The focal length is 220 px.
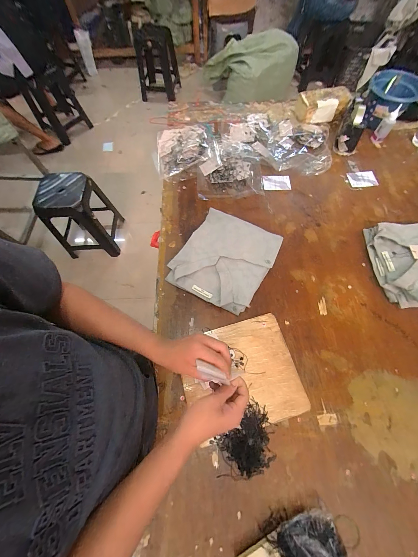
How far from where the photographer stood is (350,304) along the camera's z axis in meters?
0.63

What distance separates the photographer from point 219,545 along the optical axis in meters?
0.44

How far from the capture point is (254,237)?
0.67m

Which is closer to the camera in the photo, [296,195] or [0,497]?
[0,497]

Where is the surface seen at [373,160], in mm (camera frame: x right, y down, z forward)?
(648, -466, 872)

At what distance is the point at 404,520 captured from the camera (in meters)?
0.45

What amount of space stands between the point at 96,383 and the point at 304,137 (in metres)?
1.05

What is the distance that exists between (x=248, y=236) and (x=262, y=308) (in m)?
0.22

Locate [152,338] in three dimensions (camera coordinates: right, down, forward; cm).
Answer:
(-10.1, 10.7, 38.7)

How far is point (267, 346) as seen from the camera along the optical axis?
588 millimetres

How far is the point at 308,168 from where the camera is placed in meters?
0.81

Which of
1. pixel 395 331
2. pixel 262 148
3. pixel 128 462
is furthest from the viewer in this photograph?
pixel 262 148

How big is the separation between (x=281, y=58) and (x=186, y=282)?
1915mm

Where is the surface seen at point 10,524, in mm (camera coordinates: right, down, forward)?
(-154, 191, 168)

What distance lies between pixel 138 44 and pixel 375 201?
2354 millimetres

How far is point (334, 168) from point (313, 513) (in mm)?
1006

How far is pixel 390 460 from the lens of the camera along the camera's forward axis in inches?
19.41

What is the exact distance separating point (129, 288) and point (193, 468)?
1120 millimetres

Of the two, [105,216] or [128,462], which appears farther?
[105,216]

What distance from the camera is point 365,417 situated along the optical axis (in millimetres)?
525

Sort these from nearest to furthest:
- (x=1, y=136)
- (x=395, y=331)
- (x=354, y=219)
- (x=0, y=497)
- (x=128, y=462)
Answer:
(x=0, y=497)
(x=128, y=462)
(x=395, y=331)
(x=354, y=219)
(x=1, y=136)

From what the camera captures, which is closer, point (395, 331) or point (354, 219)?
point (395, 331)

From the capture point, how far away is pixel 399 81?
33.02 inches
